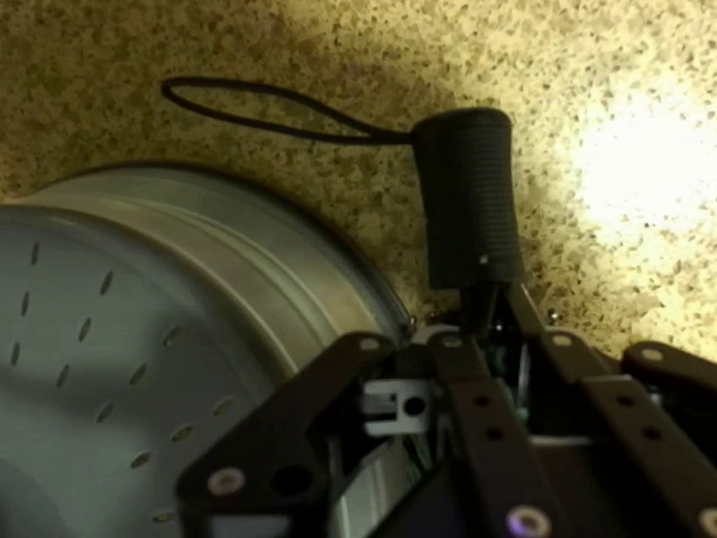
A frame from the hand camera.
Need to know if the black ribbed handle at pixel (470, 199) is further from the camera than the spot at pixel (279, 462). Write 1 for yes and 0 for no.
1

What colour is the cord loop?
Black

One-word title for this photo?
Countertop

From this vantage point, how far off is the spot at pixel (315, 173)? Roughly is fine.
Depth: 229 mm.

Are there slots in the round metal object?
Yes, it has many small slots in its surface.

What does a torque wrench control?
How tightly a fastener is turned

